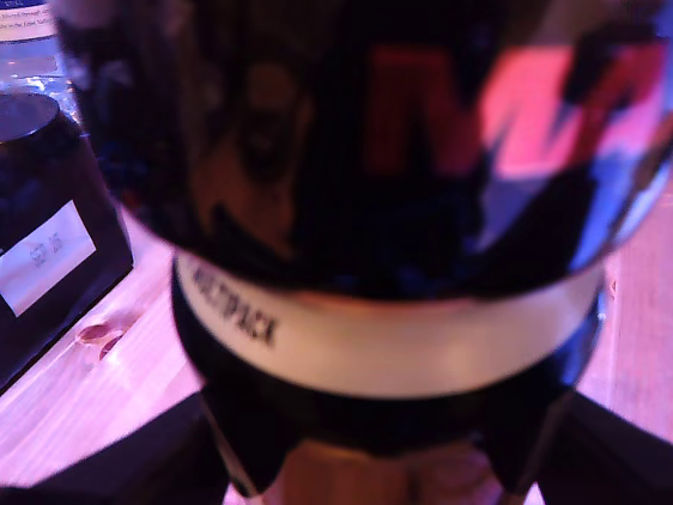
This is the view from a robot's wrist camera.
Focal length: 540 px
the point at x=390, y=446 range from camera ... 6.2 centimeters
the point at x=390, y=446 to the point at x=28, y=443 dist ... 29.6 centimeters
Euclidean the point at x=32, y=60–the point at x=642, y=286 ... 50.8 centimeters
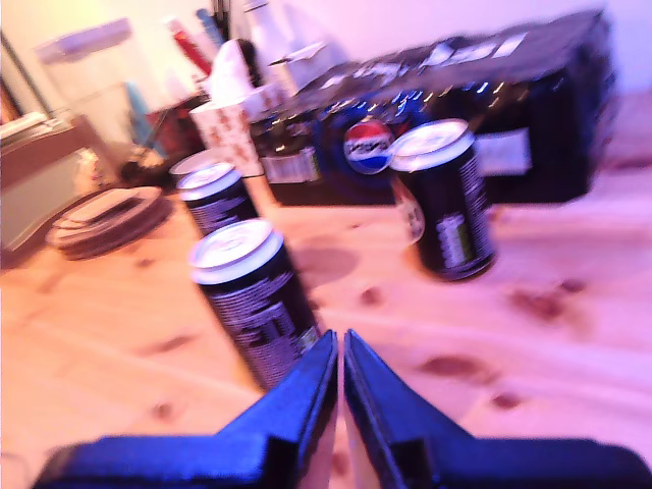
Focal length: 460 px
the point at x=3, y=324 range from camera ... 60.3 centimeters
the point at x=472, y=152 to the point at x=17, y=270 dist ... 77.6 centimeters
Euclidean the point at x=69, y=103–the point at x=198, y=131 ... 24.8 centimeters
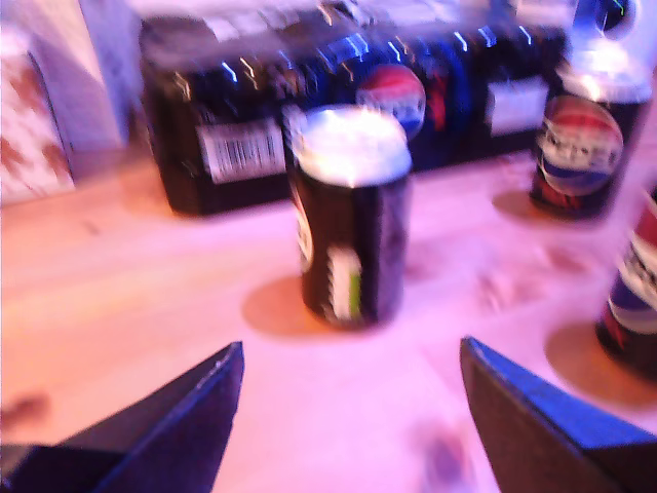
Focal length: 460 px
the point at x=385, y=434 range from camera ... 23.3 centimeters
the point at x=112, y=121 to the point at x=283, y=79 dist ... 25.1 centimeters
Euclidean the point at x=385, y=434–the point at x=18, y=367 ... 21.5 centimeters
